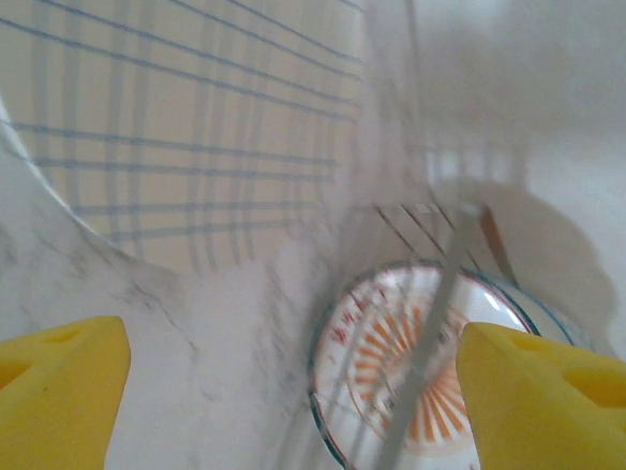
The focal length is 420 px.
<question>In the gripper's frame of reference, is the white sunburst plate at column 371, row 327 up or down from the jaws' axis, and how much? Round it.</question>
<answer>0.18 meters down</answer>
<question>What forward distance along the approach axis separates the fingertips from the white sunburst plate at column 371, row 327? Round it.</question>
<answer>0.18 meters</answer>
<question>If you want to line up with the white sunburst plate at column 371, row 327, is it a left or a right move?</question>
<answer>Right</answer>
